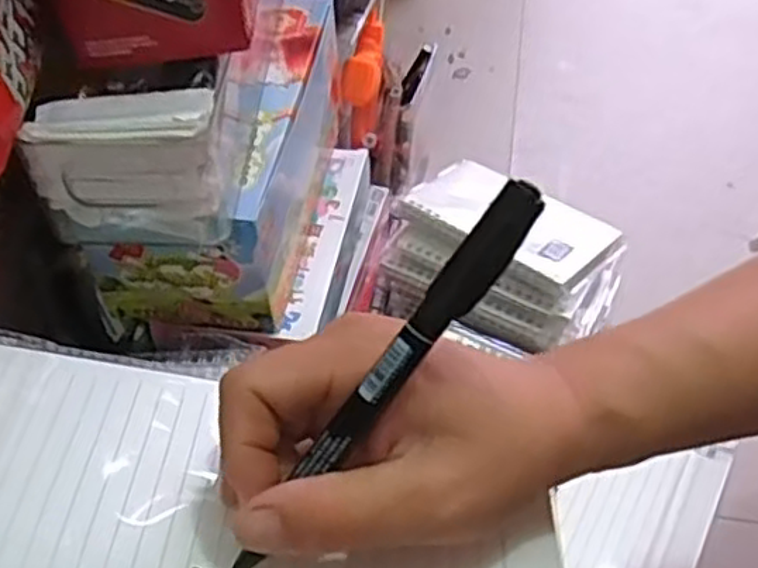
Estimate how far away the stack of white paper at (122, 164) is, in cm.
41.8
